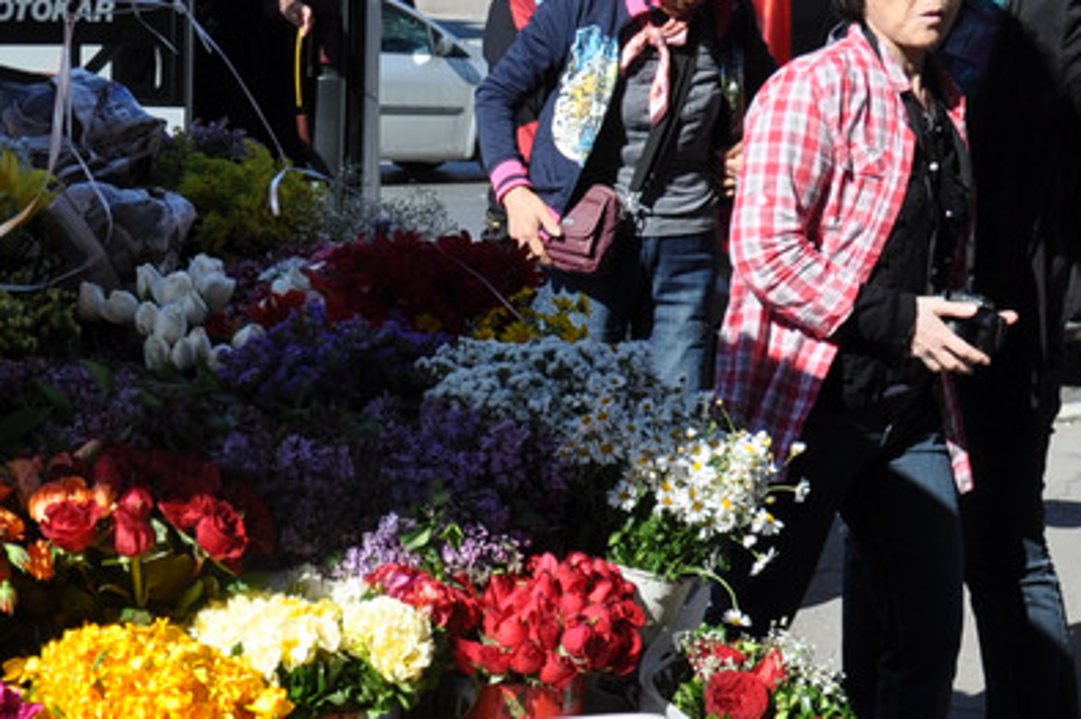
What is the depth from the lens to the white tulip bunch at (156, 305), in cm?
381.8
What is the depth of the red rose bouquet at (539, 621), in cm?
319.3
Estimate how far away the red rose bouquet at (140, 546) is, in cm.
308.8
